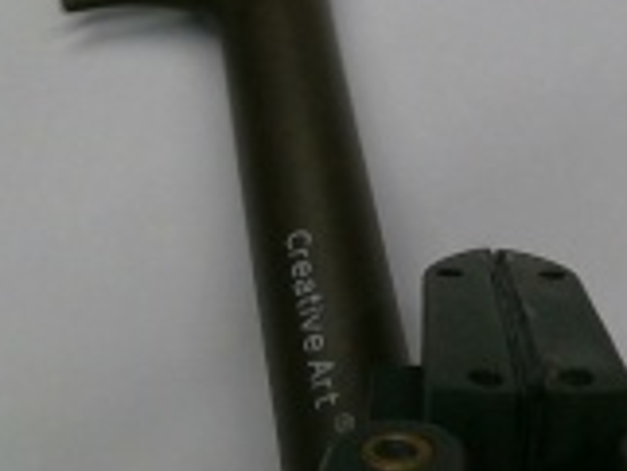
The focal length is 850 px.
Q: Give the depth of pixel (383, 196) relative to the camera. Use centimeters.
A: 13.7 cm
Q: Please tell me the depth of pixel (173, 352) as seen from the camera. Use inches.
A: 5.0 in
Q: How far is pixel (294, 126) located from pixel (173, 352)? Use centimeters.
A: 3.8 cm
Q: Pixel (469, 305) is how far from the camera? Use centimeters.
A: 9.3 cm
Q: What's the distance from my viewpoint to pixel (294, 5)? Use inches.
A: 5.7 in
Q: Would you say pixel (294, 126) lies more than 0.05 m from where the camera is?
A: Yep
